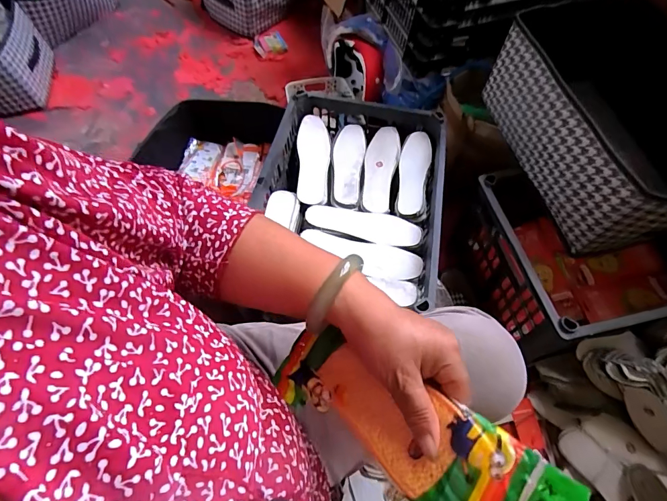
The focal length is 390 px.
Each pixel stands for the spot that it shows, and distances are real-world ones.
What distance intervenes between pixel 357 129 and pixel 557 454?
0.781m

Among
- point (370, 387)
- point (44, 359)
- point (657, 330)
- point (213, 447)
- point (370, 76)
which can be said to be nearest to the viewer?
point (44, 359)

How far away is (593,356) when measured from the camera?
0.686m

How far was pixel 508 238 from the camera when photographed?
2.266 ft

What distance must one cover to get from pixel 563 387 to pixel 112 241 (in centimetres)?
81.0

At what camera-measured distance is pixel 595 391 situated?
28.50 inches

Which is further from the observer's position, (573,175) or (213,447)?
(573,175)

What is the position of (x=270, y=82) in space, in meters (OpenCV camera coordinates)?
(-0.224, -0.602, 1.390)

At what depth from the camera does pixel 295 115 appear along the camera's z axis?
0.855 meters

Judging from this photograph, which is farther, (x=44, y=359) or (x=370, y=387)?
(x=370, y=387)

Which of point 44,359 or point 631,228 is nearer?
point 44,359

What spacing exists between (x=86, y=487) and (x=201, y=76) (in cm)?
144.6

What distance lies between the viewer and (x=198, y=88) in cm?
136.6

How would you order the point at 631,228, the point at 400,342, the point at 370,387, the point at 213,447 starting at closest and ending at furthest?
the point at 213,447, the point at 400,342, the point at 370,387, the point at 631,228

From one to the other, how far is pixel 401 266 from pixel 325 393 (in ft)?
1.399

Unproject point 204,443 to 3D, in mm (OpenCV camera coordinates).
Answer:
(-70, 105, 214)

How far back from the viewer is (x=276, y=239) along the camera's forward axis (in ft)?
1.096

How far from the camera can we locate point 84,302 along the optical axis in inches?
7.96

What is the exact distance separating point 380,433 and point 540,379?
610mm

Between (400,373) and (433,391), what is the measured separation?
3.4cm

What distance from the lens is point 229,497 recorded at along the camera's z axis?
0.211 meters

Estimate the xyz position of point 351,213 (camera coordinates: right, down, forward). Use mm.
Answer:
(37, -75, 772)

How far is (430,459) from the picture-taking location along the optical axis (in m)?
0.269
